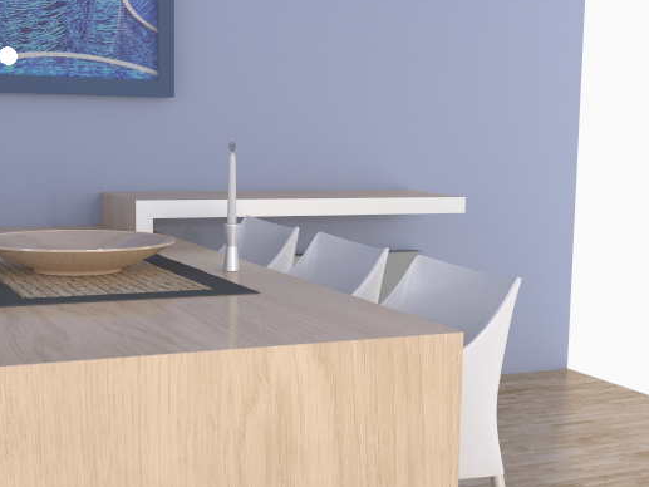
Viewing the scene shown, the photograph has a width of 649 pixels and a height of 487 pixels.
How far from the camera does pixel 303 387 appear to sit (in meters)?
1.99

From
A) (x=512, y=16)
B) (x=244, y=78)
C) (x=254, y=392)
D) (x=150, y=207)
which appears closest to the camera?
(x=254, y=392)

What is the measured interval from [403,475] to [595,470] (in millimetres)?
1719

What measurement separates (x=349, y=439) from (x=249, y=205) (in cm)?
197

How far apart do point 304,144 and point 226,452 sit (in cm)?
266

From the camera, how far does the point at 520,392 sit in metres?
4.68

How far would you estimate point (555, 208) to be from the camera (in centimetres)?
504

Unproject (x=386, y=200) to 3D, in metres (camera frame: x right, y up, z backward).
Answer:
(0.23, 0.16, -4.15)

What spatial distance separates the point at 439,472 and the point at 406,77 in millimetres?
2768

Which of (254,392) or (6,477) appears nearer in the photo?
(6,477)

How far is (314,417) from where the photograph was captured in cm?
200

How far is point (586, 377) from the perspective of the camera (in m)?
4.99

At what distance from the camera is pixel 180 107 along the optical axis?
425 cm

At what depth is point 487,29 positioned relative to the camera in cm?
479

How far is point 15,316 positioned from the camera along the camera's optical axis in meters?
2.20

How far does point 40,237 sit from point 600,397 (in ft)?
8.44

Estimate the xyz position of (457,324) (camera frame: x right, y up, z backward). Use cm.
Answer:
(32, -19, -263)

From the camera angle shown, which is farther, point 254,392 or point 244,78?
point 244,78

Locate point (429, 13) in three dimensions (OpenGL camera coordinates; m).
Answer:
(0.44, 0.96, -4.67)

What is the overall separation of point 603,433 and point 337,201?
130 cm

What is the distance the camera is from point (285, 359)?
197 cm

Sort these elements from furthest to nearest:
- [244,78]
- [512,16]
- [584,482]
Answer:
[512,16]
[244,78]
[584,482]
